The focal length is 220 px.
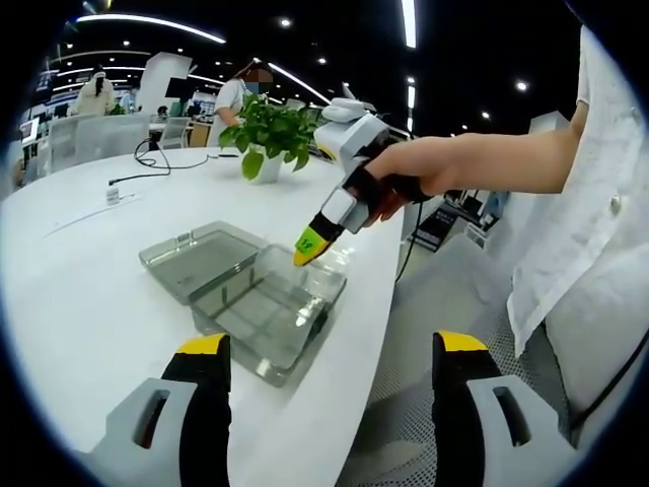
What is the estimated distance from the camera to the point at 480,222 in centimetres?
233.8

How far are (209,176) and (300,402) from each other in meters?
0.706

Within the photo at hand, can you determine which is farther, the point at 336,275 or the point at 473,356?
the point at 336,275

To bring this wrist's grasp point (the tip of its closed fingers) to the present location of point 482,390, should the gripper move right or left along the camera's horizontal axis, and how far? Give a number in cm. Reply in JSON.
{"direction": "right", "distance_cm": 5.2}

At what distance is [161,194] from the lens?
0.403 m

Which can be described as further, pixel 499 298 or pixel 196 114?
pixel 196 114

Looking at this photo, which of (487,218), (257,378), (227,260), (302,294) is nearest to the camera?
(257,378)

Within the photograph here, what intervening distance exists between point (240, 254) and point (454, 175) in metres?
0.289

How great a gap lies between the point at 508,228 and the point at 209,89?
642.9 centimetres

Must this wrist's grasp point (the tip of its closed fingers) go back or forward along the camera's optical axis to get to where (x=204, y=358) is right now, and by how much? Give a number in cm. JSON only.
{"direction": "back", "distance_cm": 4.2}

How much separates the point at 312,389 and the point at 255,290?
0.485 ft

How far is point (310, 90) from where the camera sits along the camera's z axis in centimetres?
451.3

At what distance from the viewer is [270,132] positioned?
0.598 metres

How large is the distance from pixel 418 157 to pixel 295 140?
547mm

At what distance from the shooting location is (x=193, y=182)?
53.3 centimetres

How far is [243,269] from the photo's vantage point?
25.1 centimetres

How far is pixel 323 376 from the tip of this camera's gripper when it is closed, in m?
0.111

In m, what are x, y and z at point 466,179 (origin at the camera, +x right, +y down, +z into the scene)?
(0.151, -0.070, 0.193)

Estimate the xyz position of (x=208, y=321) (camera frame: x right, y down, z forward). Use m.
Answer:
(-0.106, 0.069, 0.157)

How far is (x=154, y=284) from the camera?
0.203 m

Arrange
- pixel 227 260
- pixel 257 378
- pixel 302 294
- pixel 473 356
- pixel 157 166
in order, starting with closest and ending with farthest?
1. pixel 473 356
2. pixel 257 378
3. pixel 227 260
4. pixel 302 294
5. pixel 157 166

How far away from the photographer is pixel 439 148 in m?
0.180

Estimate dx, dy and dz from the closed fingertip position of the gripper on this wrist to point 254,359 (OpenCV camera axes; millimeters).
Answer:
(-64, 37, 32)

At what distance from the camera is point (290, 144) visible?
2.104 ft

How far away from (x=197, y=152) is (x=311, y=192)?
692mm

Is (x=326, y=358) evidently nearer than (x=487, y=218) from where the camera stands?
Yes

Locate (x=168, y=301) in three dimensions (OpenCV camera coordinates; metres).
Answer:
(-0.190, 0.070, 0.194)
